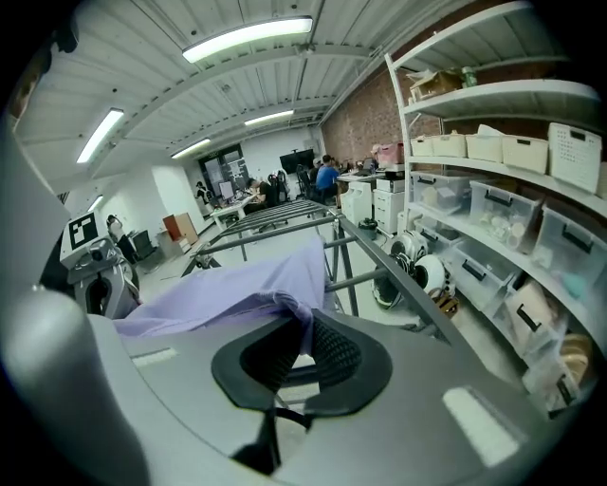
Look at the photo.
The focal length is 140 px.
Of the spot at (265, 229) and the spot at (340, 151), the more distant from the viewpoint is the spot at (340, 151).
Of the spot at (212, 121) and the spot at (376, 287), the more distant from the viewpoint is the spot at (212, 121).
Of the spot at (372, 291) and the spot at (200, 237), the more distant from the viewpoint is the spot at (200, 237).
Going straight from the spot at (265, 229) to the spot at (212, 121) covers 10 feet.
